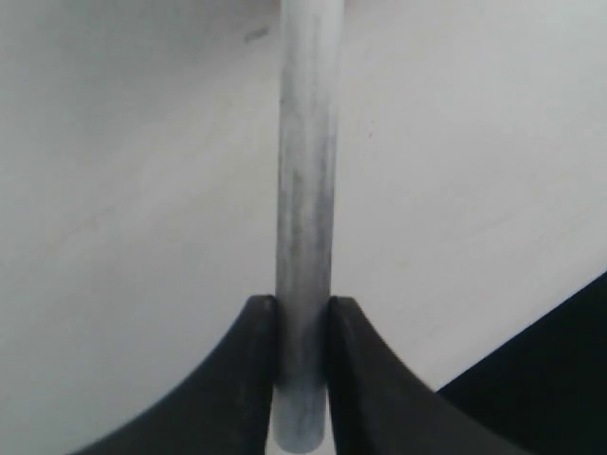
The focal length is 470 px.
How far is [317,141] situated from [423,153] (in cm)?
15.2

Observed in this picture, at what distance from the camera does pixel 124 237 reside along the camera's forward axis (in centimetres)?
24.0

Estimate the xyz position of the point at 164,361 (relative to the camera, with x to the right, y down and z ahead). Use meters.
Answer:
(-0.074, 0.083, 0.252)

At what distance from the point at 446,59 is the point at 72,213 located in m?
0.203

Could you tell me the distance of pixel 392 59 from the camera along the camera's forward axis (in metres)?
0.233

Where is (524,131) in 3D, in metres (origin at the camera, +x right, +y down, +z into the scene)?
(0.114, -0.039, 0.241)

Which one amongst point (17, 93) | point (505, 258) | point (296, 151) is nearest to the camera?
point (296, 151)

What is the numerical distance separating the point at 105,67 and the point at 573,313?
0.903ft

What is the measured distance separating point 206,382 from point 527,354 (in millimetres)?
238

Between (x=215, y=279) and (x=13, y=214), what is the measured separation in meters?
0.105

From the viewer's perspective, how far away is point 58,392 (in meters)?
0.253

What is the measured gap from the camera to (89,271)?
24.2 cm

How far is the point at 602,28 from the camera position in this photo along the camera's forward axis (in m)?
0.236

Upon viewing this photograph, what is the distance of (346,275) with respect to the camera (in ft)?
0.818

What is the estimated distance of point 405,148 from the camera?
0.240 metres

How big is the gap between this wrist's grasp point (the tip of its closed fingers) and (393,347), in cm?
15.3

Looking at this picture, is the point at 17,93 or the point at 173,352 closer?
the point at 17,93

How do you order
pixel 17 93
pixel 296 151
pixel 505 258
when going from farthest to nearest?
1. pixel 505 258
2. pixel 17 93
3. pixel 296 151

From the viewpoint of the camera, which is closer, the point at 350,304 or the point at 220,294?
the point at 350,304

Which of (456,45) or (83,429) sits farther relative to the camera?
(83,429)

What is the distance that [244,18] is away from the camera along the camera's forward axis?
0.747ft

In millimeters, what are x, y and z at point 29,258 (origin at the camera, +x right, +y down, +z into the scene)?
(-138, 26, 240)

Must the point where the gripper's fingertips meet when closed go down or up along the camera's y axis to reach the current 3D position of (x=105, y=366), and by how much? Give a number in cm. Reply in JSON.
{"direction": "down", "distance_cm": 5.4}

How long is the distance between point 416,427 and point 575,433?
26.8 centimetres

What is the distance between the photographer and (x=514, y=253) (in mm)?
251

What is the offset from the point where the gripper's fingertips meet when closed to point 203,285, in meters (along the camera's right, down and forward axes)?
(-0.053, 0.010, 0.127)

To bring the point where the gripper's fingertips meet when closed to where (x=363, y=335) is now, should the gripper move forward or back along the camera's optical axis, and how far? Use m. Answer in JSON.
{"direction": "back", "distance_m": 0.025}
